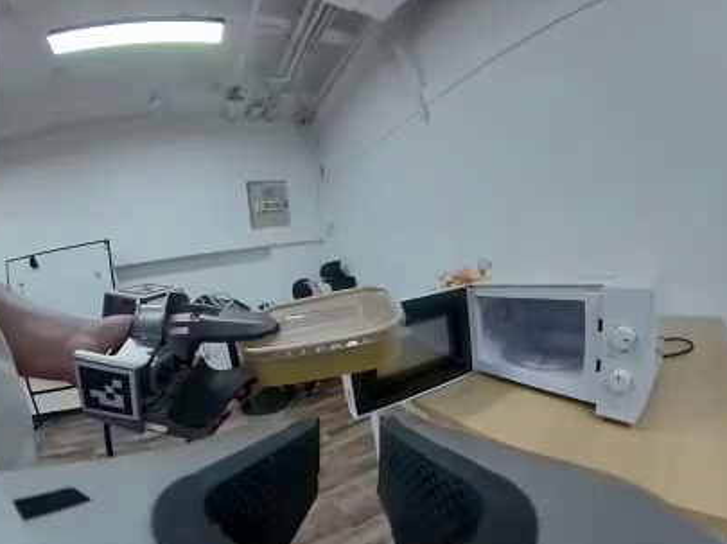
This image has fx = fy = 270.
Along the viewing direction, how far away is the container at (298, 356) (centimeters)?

21.1

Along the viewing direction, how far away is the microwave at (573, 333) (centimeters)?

53.3

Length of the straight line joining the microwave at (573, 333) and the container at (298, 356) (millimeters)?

658

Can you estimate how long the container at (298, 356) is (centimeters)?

13.8

